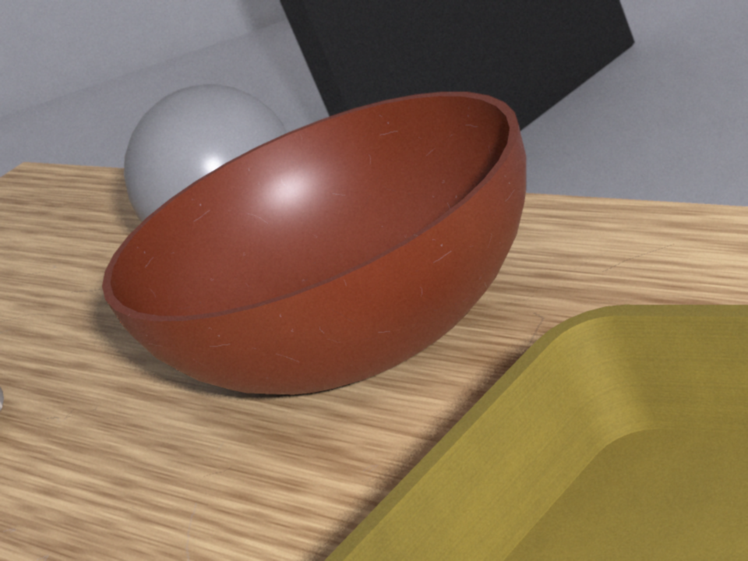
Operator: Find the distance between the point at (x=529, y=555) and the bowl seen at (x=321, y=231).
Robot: ~23.5 cm
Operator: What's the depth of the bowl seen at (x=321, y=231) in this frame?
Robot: ~75.5 cm
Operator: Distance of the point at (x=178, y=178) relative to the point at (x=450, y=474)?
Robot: ~28.1 cm
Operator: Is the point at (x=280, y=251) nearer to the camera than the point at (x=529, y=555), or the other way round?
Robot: the point at (x=529, y=555)
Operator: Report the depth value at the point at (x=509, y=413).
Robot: ~55.0 cm
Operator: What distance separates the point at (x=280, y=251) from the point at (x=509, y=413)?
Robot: ~21.9 cm
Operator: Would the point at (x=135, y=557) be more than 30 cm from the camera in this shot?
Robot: yes
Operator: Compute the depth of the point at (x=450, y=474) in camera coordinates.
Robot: ~53.3 cm
